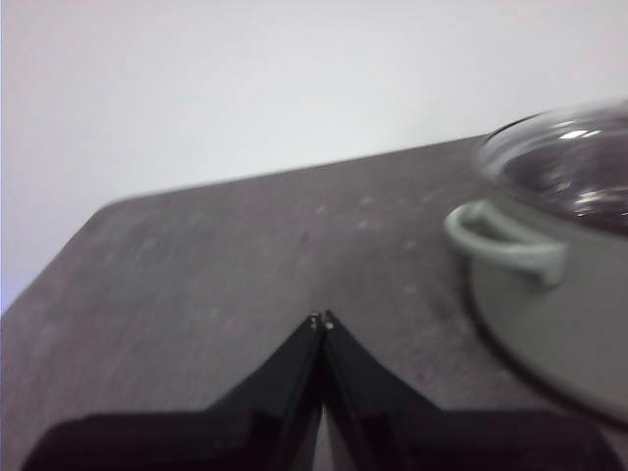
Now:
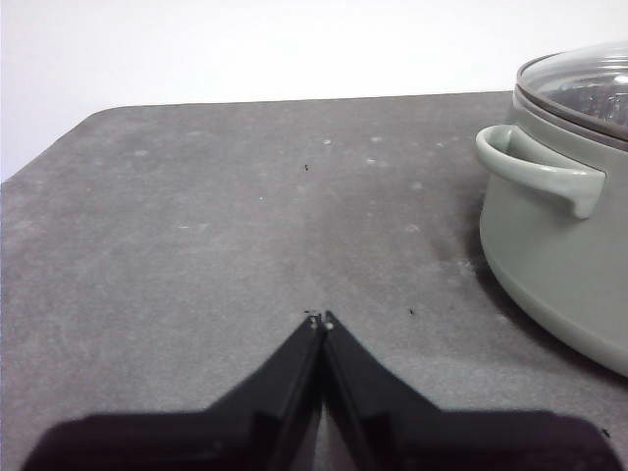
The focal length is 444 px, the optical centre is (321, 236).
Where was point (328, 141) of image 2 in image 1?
[321, 209]
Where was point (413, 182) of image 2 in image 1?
[406, 240]
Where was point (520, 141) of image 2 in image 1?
[488, 218]
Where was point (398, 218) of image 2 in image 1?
[396, 280]
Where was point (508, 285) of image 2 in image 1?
[504, 342]
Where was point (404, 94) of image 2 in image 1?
[389, 151]
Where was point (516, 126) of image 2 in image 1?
[485, 200]
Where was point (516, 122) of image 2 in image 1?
[485, 196]
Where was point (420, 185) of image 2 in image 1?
[413, 244]
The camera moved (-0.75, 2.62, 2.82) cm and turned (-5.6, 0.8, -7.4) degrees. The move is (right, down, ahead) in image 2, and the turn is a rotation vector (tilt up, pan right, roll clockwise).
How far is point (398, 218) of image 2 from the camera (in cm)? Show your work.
In image 1: (396, 280)
Lens distortion: small
With the camera's turn undone = (396, 280) rotated by (5.6, -0.8, 7.4) degrees = (386, 245)
Parallax in y = 245 - 218 = 27 px
Pixels from centre = 245 - 236 = 9 px
Depth = (focal length * move down - pixels from centre * move ahead) / parallax = (444 * 2.62 - 9 * 2.82) / 27 = (1163.28 - 25.38) / 27 = 1137.9 / 27 = 42.1 cm
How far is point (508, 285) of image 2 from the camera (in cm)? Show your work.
In image 1: (504, 342)
Lens distortion: small
With the camera's turn undone = (504, 342) rotated by (5.6, -0.8, 7.4) degrees = (481, 318)
Parallax in y = 318 - 285 = 33 px
Pixels from centre = 318 - 236 = 82 px
Depth = (focal length * move down - pixels from centre * move ahead) / parallax = (444 * 2.62 - 82 * 2.82) / 33 = (1163.28 - 231.24) / 33 = 932.04 / 33 = 28.2 cm
